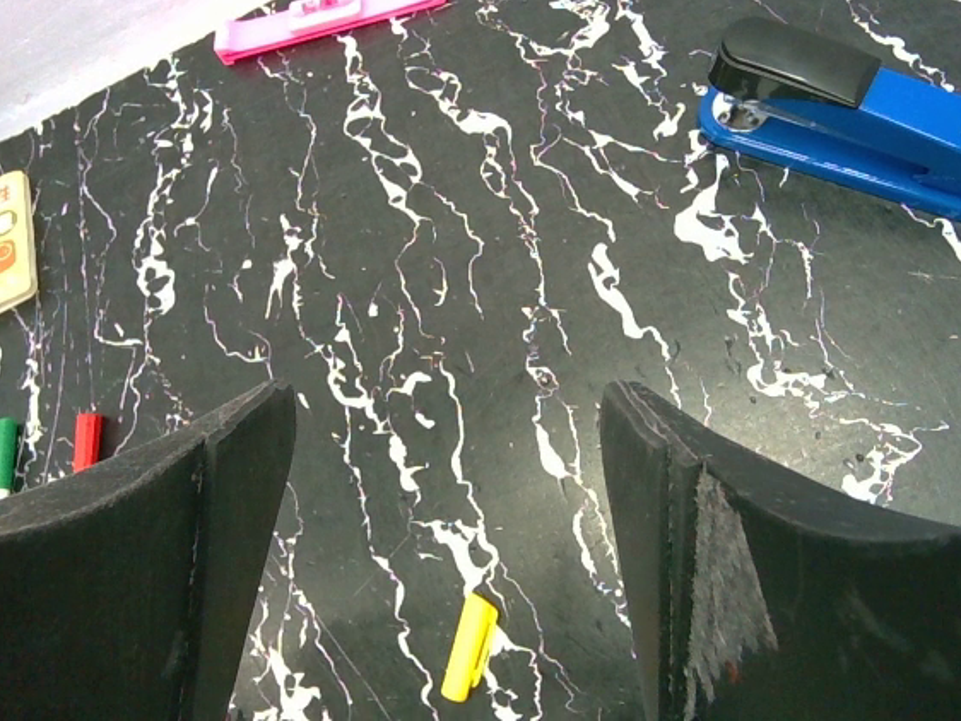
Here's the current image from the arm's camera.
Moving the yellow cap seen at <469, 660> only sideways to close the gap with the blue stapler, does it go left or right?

right

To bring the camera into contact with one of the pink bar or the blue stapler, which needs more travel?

the pink bar

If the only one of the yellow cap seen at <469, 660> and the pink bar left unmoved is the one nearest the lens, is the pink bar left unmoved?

no

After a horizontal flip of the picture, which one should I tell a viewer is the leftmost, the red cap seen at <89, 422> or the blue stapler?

the blue stapler

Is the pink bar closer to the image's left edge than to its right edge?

yes

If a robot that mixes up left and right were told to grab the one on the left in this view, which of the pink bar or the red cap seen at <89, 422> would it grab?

the pink bar

